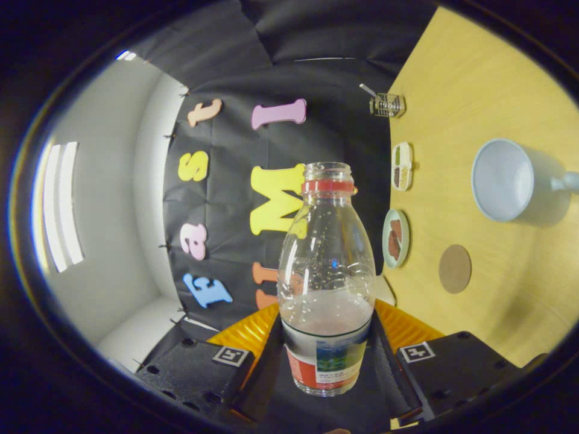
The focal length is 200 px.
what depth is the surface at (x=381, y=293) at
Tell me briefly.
Maybe 0.500 meters.
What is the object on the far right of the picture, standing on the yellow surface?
It is a light blue pan or pot with a handle.
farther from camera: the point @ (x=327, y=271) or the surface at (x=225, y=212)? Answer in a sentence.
The surface at (x=225, y=212) is further.
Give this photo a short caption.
Robot gripper holding a clear bottle
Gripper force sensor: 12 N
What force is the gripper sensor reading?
The gripper force sensor reads 12 N.
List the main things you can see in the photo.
Bottle, gripper, colourful letters, black cloth, table, blue pot, dishes, brown disc, ceiling light
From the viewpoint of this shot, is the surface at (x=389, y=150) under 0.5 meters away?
no
